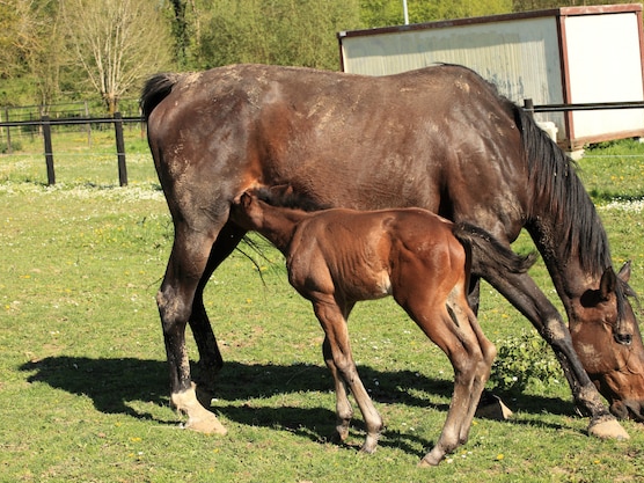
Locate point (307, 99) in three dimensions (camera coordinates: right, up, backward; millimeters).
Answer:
(-101, 994, -6234)

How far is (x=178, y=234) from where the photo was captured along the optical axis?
6408mm

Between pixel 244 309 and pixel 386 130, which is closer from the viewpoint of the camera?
pixel 386 130

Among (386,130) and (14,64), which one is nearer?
(386,130)

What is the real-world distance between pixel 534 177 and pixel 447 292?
3.93 ft

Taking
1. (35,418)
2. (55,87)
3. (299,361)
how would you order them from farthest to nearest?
(55,87) > (299,361) > (35,418)

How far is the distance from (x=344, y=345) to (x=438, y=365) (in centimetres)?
207

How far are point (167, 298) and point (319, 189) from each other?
1.38 metres

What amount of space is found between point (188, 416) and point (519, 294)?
237 centimetres

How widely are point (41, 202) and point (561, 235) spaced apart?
13.6 metres

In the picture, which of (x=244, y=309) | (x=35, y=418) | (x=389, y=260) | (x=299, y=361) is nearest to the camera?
(x=389, y=260)

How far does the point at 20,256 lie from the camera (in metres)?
12.2

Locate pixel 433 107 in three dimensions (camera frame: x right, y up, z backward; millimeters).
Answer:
(748, 900, -5985)

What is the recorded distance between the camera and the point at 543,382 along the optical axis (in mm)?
6597

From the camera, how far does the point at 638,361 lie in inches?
228

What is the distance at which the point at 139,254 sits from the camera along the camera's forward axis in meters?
12.1

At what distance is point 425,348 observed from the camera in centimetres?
777

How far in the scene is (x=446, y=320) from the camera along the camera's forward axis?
16.9 ft

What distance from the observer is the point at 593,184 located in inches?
604

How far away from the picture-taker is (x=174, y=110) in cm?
647

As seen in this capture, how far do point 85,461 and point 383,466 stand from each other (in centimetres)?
181

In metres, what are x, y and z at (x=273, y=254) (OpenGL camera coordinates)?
(-0.62, -0.16, -11.48)

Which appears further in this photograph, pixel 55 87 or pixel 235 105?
pixel 55 87
